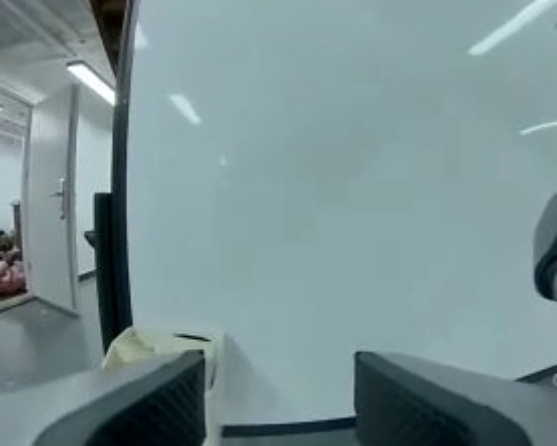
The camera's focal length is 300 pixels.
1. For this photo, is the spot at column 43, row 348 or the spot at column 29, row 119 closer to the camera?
spot at column 43, row 348
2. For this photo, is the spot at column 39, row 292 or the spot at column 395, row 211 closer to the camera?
spot at column 395, row 211
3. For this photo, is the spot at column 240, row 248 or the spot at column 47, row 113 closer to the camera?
spot at column 240, row 248
